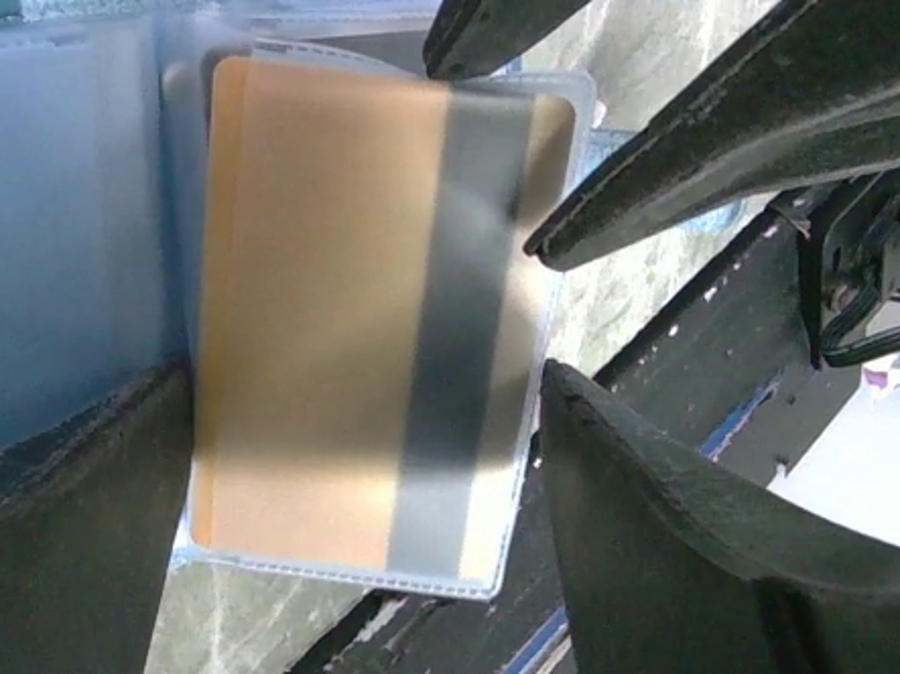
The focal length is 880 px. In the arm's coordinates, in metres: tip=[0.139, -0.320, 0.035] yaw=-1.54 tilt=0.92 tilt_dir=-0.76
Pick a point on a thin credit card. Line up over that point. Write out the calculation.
Thin credit card: pixel (384, 177)
Where the gripper would land: (362, 376)
Gap right in the picture ≈ -0.003 m
Gap up in the picture ≈ 0.036 m
Picture right, in the arm's axes = (cos(yaw), sin(yaw)) = (cos(-1.54), sin(-1.54)) = (0.031, -1.000)
Picture up, in the arm's axes = (-sin(yaw), cos(yaw)) = (1.000, 0.031)
Move = gap right * picture right + gap up * picture up = -0.003 * (0.031, -1.000) + 0.036 * (1.000, 0.031) = (0.036, 0.004) m
Target = tip + move = (0.139, -0.320) + (0.036, 0.004) = (0.175, -0.316) m
Distance to move = sqrt(0.036^2 + 0.004^2) = 0.036 m
Lined up before moving (within 0.02 m)? 0.036 >= 0.02, so no
